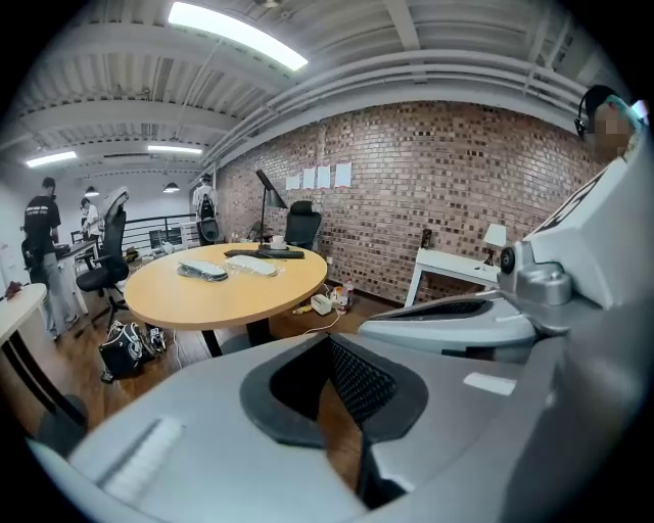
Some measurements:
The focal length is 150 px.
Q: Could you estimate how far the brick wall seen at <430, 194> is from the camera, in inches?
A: 51.7 in from the camera.
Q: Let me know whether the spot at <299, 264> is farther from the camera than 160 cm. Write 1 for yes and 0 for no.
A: 0
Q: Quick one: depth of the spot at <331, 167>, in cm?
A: About 187.1 cm.
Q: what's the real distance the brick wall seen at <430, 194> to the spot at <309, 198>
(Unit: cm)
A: I get 158.8 cm.
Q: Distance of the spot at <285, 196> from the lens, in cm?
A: About 245.5 cm.
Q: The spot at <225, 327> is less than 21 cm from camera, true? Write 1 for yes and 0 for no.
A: 0
